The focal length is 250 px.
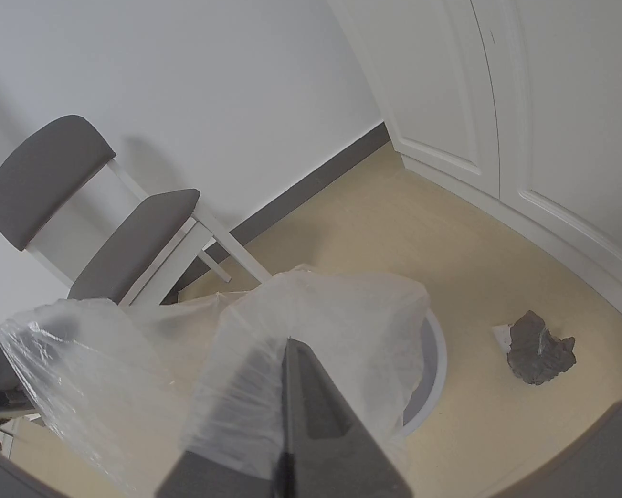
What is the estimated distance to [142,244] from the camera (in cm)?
35.6

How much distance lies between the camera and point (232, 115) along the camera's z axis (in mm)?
708

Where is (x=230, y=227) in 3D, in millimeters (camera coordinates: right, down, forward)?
(-320, -83, 945)

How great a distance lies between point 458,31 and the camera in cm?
26.9

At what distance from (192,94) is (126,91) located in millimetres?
218

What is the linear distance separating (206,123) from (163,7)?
405 mm

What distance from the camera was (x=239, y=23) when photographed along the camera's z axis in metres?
0.54

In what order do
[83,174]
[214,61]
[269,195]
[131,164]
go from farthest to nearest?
1. [269,195]
2. [131,164]
3. [214,61]
4. [83,174]

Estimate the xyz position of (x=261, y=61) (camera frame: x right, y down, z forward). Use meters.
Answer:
(-0.145, -0.595, 0.637)

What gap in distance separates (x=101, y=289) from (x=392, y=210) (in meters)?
0.76

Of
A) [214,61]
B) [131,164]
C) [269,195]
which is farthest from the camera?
[269,195]

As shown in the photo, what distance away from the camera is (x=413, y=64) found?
409 mm

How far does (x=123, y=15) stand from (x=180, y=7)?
0.593 ft

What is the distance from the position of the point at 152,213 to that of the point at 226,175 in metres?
0.42

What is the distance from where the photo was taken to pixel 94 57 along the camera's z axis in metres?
0.43

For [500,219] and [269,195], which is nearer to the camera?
[500,219]

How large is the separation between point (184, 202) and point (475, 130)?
0.57 meters

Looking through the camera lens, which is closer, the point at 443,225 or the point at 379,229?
the point at 443,225

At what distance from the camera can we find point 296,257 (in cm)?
82.2

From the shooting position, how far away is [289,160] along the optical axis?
87.4 cm

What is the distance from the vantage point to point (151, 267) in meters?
0.37

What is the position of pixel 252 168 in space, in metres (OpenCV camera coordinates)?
(-0.208, -0.290, 0.841)

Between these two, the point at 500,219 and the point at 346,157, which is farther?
the point at 346,157
